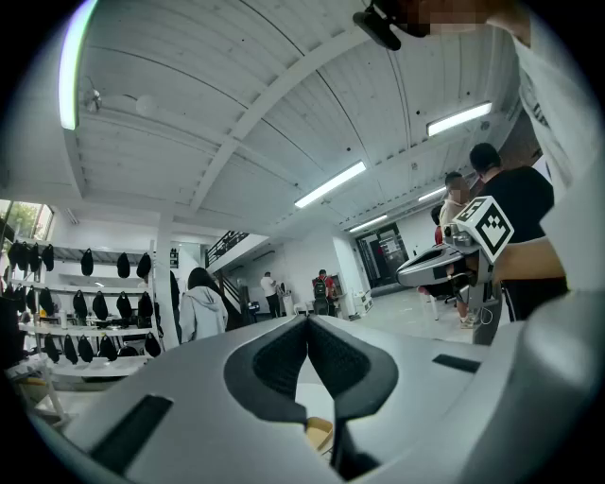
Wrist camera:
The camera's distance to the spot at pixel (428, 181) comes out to 10 ft.
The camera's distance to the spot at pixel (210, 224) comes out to 8 ft.
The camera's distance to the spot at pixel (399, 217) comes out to 16 ft.
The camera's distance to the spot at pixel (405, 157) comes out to 7 ft.
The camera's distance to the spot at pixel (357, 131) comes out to 5 ft.
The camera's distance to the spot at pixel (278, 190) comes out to 8 ft.
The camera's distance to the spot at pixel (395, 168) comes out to 8 ft.
